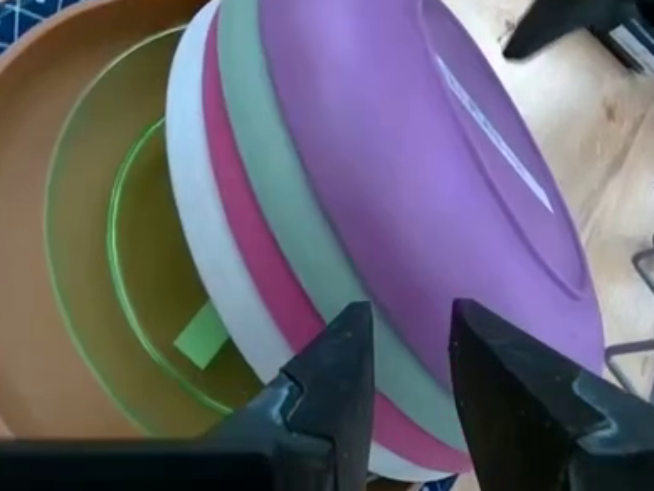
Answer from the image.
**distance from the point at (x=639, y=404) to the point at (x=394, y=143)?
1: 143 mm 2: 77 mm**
2: 77 mm

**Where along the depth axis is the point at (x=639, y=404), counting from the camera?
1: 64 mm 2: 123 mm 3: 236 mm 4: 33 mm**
1: 64 mm

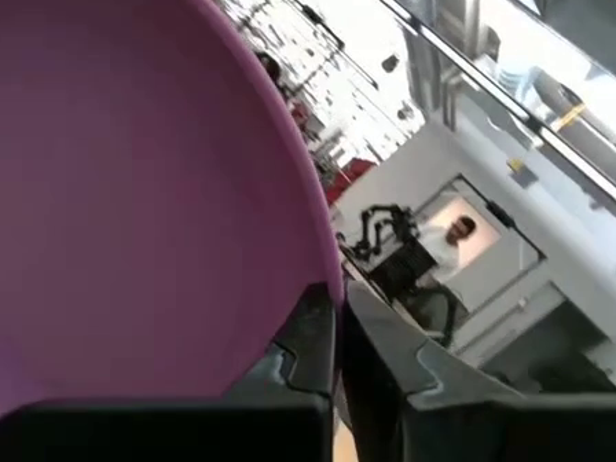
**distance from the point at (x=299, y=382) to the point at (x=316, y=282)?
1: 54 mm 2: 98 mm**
1: 54 mm

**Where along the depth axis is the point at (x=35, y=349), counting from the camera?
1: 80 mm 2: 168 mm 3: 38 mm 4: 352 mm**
2: 168 mm

